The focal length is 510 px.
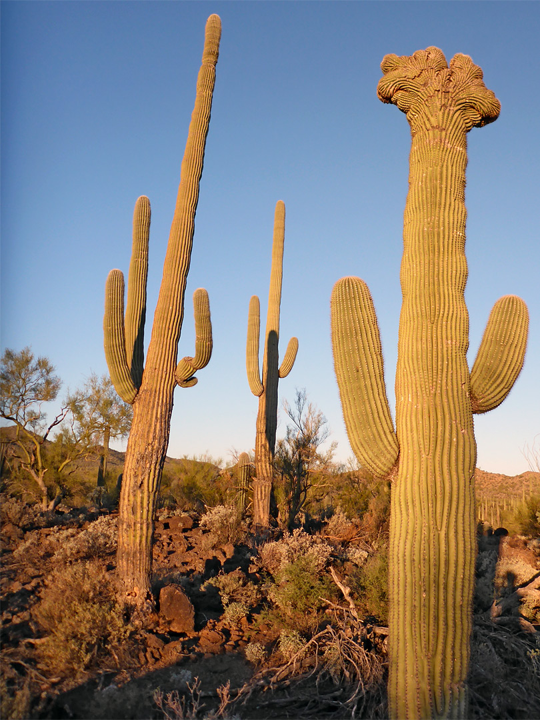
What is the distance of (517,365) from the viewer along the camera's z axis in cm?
481

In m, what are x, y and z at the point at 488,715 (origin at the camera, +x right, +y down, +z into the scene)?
(2.03, 3.30, 4.73)

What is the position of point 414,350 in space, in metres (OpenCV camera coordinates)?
(1.32, -0.09, 4.67)

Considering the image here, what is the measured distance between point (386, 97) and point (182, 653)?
6688 mm

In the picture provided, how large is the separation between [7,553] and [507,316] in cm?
826

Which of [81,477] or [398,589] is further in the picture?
[81,477]

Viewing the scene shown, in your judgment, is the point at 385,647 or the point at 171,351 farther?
the point at 171,351

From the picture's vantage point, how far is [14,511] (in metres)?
10.0

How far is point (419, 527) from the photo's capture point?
4195 mm

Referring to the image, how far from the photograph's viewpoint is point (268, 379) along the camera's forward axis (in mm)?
12906

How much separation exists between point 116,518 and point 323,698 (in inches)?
282

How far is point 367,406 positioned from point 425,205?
2070 millimetres

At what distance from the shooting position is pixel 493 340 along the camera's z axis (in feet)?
16.1

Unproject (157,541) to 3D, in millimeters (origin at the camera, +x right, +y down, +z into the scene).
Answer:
(-2204, 3552, 9992)

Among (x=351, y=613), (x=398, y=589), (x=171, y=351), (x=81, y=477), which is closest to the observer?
(x=398, y=589)

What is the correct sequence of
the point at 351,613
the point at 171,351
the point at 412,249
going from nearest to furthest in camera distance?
the point at 412,249 → the point at 351,613 → the point at 171,351

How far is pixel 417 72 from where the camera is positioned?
5477 millimetres

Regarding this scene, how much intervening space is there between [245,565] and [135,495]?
3052 millimetres

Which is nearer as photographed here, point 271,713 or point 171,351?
point 271,713

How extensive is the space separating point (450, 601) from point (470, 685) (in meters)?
1.86

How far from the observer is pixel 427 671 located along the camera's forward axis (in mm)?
3963

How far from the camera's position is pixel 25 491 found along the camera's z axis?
12.5m

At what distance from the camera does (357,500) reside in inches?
580
